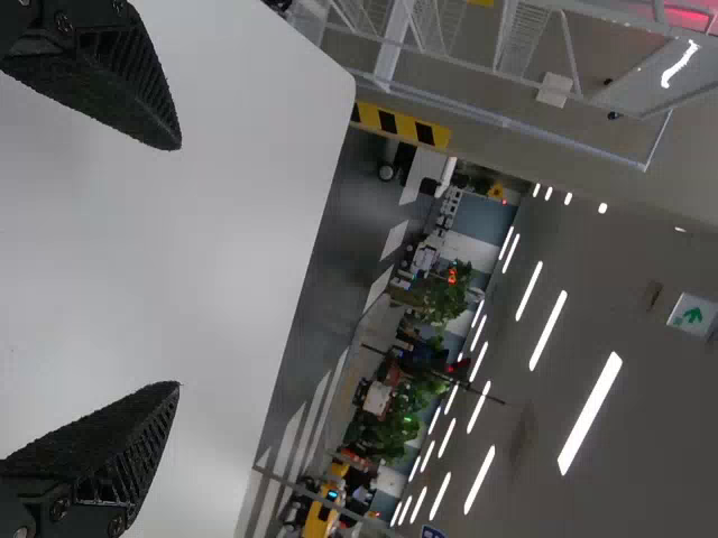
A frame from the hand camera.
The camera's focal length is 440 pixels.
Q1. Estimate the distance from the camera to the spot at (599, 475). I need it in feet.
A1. 11.6

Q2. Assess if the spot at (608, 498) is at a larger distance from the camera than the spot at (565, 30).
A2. yes

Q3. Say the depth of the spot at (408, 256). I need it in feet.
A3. 33.2

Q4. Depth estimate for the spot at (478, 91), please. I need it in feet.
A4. 6.4

